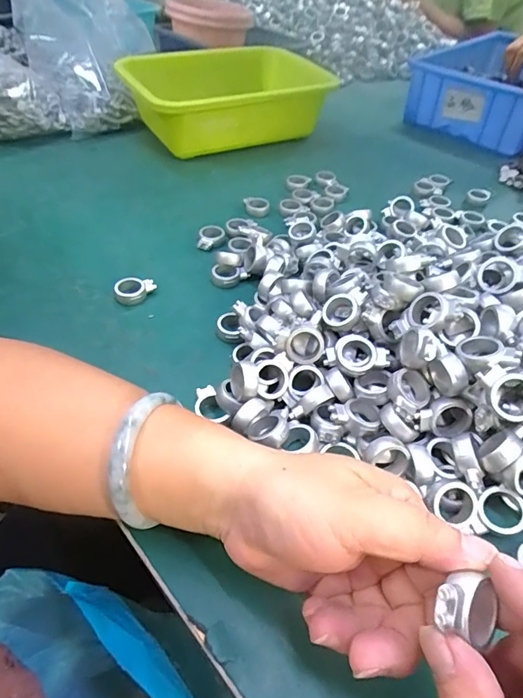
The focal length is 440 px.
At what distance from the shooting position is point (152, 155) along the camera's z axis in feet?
1.847

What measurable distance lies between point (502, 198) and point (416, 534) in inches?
20.11

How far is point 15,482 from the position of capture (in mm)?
226

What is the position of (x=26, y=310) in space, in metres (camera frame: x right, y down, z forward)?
(-0.195, -0.032, 0.367)

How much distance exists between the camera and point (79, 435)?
0.215 meters

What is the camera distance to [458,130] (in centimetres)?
65.3

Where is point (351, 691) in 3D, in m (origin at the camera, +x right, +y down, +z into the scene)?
(0.040, 0.153, 0.198)

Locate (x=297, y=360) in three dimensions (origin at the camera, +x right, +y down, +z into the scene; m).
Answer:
(0.025, 0.008, 0.298)

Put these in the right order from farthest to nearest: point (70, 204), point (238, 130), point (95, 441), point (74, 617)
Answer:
point (238, 130) > point (70, 204) > point (74, 617) > point (95, 441)

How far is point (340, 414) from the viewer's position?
27.4 centimetres

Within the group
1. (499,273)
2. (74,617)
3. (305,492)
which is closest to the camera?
(305,492)

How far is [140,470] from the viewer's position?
20.7cm

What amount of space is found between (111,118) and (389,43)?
2.004 feet

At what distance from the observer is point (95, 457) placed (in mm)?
214

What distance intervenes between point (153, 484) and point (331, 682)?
12.0 centimetres

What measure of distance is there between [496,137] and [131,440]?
0.660m

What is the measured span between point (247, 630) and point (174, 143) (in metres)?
0.520

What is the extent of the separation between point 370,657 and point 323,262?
0.268m

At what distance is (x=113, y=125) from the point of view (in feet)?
2.010

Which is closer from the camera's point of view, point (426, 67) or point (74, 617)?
point (74, 617)

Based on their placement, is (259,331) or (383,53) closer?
(259,331)

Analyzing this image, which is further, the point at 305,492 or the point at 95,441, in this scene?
the point at 95,441

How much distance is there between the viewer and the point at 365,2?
0.888m
